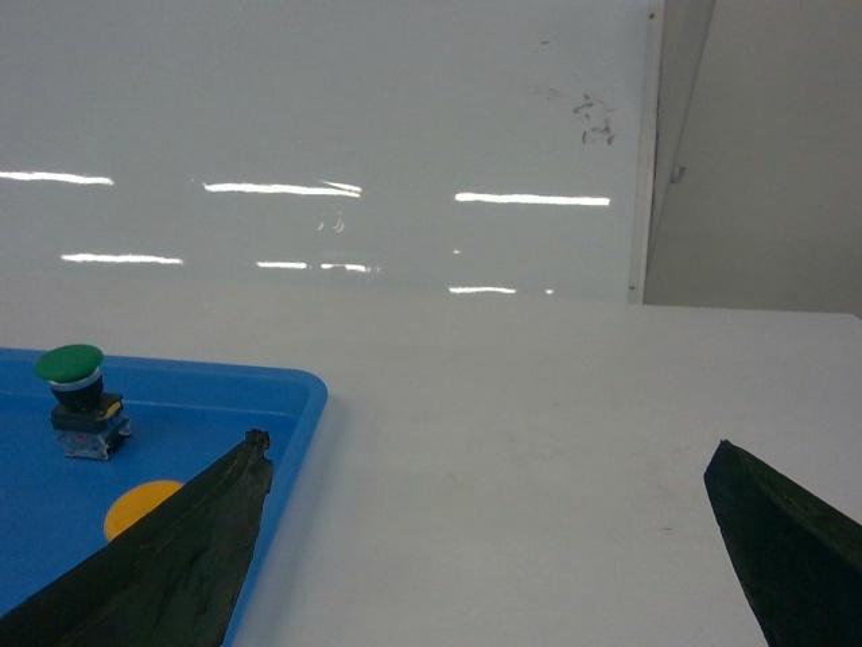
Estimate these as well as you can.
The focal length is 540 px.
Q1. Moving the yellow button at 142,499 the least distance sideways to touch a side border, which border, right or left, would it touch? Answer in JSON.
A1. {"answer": "left"}

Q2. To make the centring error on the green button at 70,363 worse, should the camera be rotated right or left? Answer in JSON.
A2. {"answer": "right"}

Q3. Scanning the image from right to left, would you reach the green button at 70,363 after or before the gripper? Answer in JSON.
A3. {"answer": "after"}

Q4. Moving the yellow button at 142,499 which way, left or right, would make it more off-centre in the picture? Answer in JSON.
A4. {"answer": "left"}

